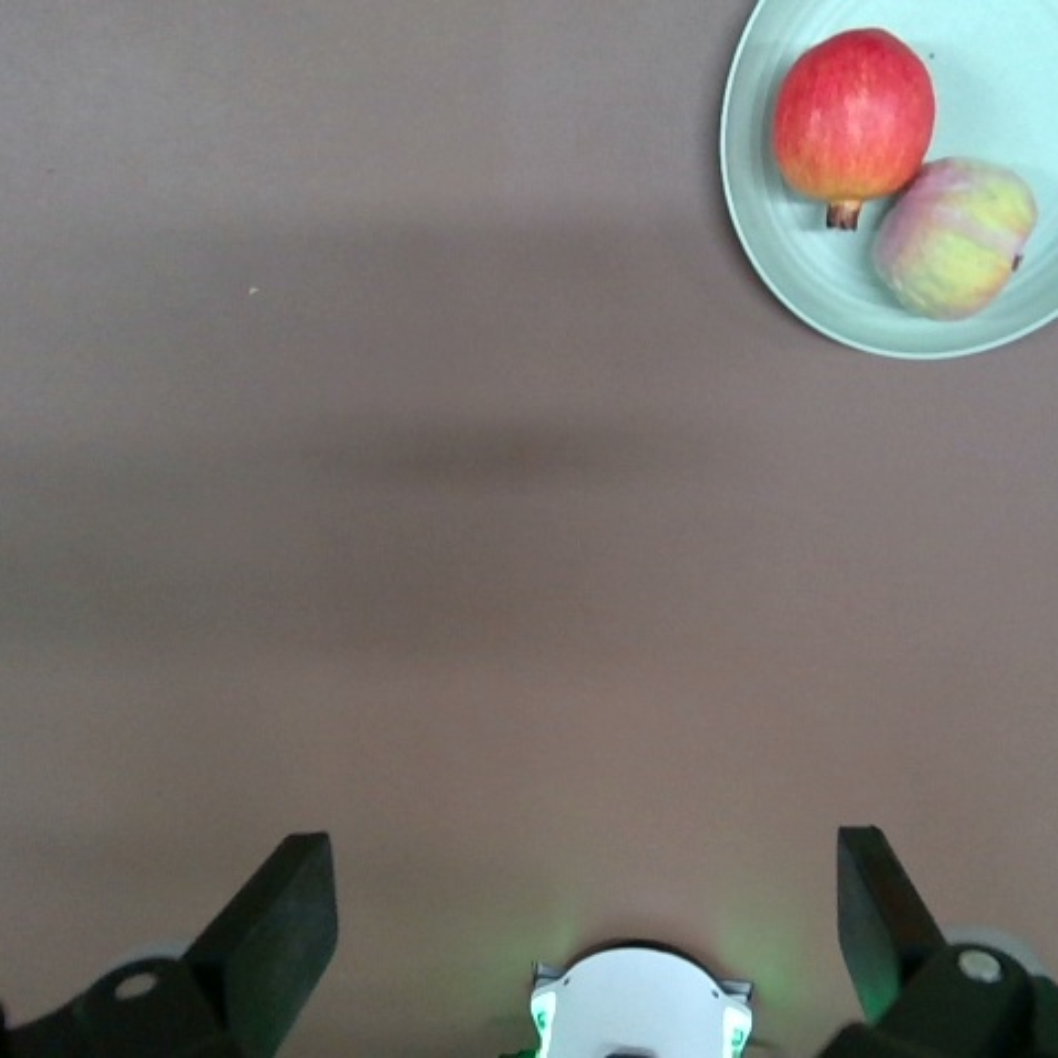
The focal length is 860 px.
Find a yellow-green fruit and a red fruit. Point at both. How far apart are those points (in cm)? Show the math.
Yellow-green fruit: at (948, 247), depth ≈ 39.9 cm
Red fruit: at (854, 109), depth ≈ 38.0 cm
Difference across the image ≈ 7.5 cm
Depth difference = 39.9 − 38.0 = 1.9 cm
Distance = √(difference across the image² + depth difference²) = √(7.5² + 1.9²) = 7.7 cm
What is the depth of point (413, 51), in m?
0.445
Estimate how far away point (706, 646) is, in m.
0.579
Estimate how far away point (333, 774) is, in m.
0.652
